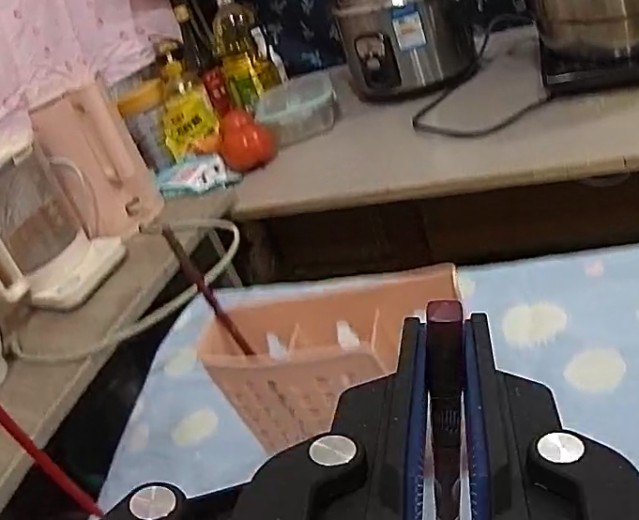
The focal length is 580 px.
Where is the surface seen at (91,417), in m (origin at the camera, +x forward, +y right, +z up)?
(0.792, -0.343, -0.233)

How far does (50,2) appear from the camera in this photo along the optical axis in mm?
991

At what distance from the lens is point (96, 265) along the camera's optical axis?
0.76 metres

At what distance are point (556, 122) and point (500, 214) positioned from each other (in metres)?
0.16

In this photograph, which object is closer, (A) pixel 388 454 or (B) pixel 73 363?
(A) pixel 388 454

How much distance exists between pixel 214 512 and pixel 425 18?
37.82 inches

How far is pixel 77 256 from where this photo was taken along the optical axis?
77.9 centimetres

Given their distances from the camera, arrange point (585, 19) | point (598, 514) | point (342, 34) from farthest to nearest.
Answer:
point (342, 34) → point (585, 19) → point (598, 514)

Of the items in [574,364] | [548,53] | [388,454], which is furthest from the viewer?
[548,53]

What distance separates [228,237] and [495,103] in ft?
1.58

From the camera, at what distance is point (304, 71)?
142.5 cm

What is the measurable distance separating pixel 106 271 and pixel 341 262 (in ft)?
1.36

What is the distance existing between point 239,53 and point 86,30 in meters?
0.35

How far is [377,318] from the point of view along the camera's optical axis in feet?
1.32

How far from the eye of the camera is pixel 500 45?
1.11m

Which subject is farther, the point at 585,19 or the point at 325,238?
the point at 325,238

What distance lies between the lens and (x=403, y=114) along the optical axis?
0.96 metres

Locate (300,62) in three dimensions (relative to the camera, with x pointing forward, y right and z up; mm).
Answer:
(1393, -58, 486)

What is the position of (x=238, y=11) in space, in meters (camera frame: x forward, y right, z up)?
(1.079, -0.177, 0.482)

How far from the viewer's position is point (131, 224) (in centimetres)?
85.8

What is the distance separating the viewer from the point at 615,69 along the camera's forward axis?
0.73 metres

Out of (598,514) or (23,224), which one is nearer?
(598,514)

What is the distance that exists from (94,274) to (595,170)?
2.155 ft
